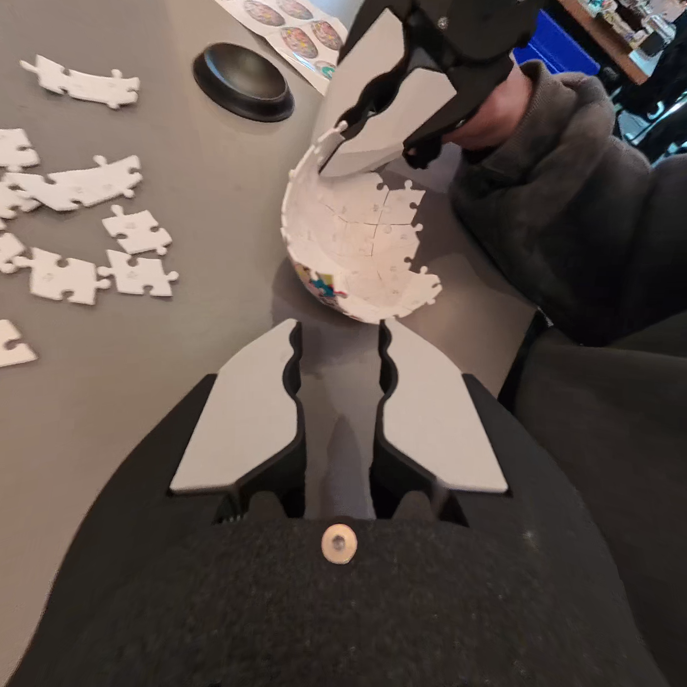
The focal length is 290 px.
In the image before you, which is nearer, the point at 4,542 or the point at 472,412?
the point at 472,412

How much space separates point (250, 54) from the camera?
0.901 feet

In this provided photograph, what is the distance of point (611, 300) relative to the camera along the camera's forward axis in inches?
11.31

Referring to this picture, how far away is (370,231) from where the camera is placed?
0.232 m

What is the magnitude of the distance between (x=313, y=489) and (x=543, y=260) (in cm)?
30.7

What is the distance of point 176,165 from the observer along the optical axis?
213 millimetres

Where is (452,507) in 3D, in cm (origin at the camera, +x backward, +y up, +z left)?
(-6.2, -3.5, -2.3)

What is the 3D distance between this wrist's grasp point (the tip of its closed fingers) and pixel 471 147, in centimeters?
22.9

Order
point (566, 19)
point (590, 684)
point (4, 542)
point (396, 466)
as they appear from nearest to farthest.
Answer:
point (590, 684) < point (396, 466) < point (4, 542) < point (566, 19)

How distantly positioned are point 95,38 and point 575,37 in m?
1.811

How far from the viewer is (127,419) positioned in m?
0.147

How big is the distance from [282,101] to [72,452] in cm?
31.8

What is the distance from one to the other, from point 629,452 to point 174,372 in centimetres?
27.8

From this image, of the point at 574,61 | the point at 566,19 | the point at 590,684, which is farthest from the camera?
the point at 566,19

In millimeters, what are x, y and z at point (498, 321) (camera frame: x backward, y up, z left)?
(-291, 22, -157)

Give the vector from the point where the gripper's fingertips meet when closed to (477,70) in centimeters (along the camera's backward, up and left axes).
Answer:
(-2.6, 15.0, -8.0)

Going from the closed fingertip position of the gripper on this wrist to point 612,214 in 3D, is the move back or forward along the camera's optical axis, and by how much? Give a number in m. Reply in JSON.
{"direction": "forward", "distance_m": 0.117}

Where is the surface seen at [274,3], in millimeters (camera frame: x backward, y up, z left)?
(-348, 410, 83)

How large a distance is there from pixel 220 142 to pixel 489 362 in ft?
0.983

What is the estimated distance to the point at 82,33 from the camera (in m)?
0.224

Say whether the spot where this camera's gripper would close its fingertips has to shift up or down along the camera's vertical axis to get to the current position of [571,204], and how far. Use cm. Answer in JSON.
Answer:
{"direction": "up", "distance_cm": 11.8}

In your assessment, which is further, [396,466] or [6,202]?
[6,202]

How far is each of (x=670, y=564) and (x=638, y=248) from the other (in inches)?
9.84

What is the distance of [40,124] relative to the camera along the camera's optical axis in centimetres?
18.5

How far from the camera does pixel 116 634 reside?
0.130ft

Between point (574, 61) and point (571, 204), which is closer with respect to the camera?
point (571, 204)

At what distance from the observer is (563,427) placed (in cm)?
21.3
